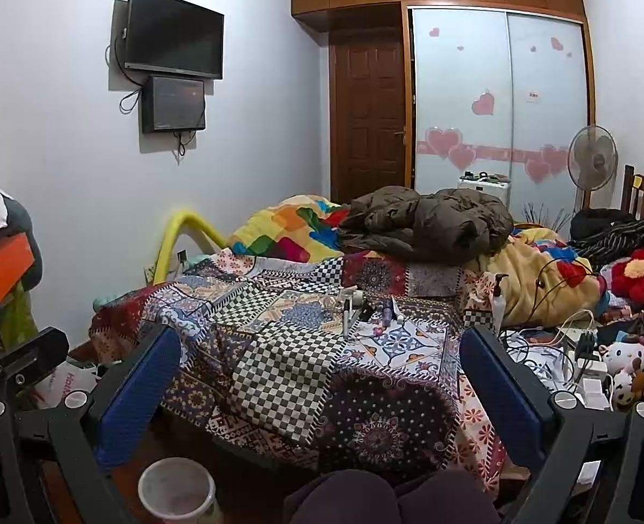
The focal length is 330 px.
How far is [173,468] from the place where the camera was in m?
0.659

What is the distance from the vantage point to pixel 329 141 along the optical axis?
10.946 feet

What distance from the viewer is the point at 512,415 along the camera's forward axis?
85 millimetres

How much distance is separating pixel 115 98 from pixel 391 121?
2.543 meters

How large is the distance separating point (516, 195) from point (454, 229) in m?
1.893

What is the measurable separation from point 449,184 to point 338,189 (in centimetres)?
136.0

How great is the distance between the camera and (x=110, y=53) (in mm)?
1065

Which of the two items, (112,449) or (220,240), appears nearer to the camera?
(112,449)

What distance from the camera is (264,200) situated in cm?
251.2

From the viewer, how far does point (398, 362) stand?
626 millimetres

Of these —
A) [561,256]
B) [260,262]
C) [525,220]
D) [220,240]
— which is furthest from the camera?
[525,220]

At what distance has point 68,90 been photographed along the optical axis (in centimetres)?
94.1

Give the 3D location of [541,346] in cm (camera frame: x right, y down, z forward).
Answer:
(58.7, 23.8, 73.5)

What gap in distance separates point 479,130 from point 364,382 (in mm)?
2293

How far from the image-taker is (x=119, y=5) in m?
0.987

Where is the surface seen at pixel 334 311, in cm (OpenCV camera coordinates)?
(3.2, 12.5, 82.9)

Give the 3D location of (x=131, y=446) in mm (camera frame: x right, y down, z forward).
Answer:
(-61, 61, 83)

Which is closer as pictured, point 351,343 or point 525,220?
point 351,343

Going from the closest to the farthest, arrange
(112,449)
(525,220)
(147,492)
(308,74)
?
(112,449) → (147,492) → (525,220) → (308,74)

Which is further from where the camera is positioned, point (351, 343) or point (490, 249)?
point (490, 249)

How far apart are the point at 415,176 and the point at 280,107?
122.8 centimetres

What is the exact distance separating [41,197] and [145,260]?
665 mm

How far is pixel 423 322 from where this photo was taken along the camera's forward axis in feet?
2.499
